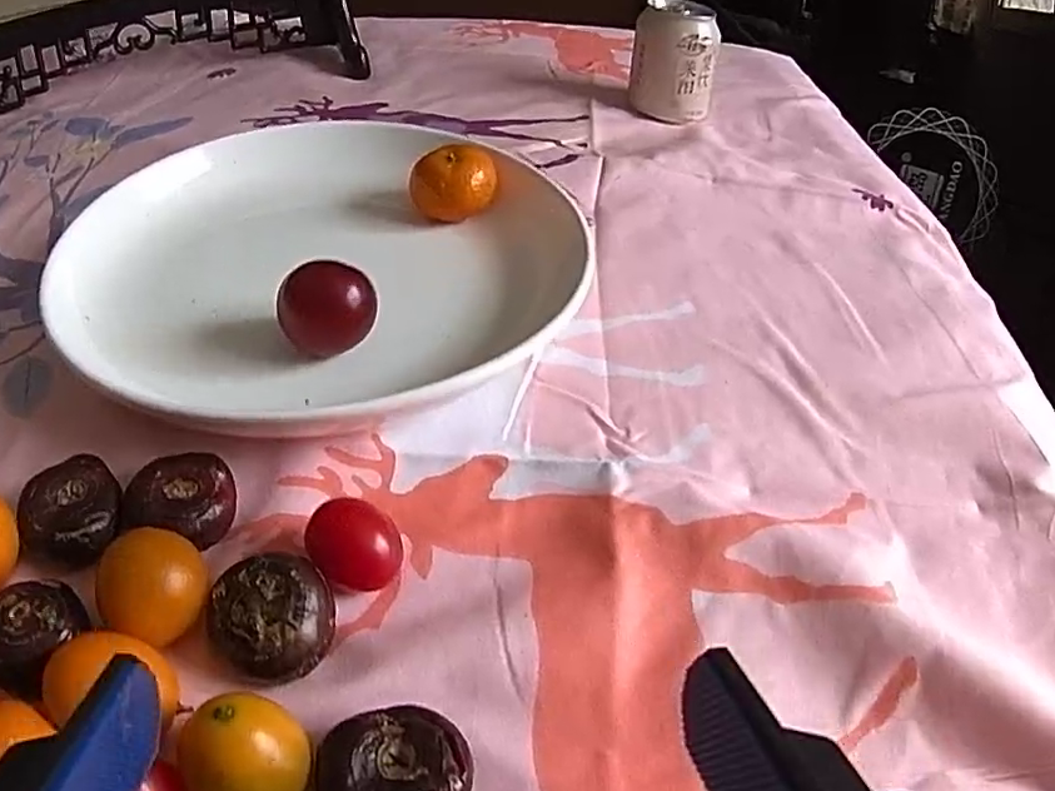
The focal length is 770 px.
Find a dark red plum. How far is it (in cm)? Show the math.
Pixel: (324, 308)
Endpoints: (280, 329), (371, 284)
Size in the image = sqrt((371 - 280)**2 + (329 - 284)**2) = 102 px
Actual size ~ 4.1 cm
Depth = focal length * actual size / size in the image = 770 * 4.1 / 102 = 31.0 cm
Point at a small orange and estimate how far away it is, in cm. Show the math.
Pixel: (453, 183)
Endpoints: (408, 183), (501, 183)
Size in the image = 501 - 408 = 93 px
Actual size ~ 4.7 cm
Depth = focal length * actual size / size in the image = 770 * 4.7 / 93 = 38.9 cm
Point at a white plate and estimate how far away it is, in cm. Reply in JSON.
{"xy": [138, 227], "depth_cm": 37.5}
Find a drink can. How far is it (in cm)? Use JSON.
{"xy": [673, 61], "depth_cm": 48.5}
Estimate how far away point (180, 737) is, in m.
0.185
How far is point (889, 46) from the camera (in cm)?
97.4
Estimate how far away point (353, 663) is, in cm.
22.8
